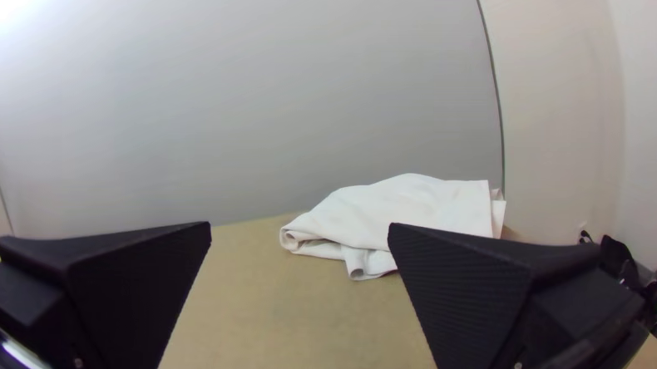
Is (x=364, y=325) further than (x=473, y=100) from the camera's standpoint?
No

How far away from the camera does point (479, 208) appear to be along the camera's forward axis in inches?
11.83

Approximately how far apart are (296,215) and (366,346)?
35.4cm

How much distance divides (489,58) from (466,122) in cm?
19.9

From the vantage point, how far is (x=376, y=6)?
57.9cm

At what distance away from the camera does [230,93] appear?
60.8 cm

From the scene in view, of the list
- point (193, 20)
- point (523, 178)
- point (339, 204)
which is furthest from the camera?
point (523, 178)

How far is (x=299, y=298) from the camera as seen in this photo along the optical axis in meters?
0.311

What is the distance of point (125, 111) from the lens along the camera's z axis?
588 millimetres

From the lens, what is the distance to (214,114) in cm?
61.7

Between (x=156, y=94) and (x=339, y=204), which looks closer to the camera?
(x=339, y=204)

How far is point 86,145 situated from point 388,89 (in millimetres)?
846

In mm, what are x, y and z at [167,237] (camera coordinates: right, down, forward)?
(-45, 16, 71)

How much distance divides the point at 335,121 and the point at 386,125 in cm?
12.4

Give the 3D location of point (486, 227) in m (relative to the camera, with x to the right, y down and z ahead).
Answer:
(0.170, 0.049, 0.273)

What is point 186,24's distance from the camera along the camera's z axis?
546 millimetres

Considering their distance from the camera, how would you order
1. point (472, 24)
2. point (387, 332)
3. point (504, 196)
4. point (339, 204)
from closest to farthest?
point (387, 332)
point (339, 204)
point (472, 24)
point (504, 196)

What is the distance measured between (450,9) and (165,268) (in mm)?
800

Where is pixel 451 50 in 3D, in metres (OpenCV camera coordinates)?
(0.327, -0.335, 0.628)

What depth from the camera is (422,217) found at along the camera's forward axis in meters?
0.353

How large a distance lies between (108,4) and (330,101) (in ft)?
2.268

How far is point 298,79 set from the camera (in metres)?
0.615
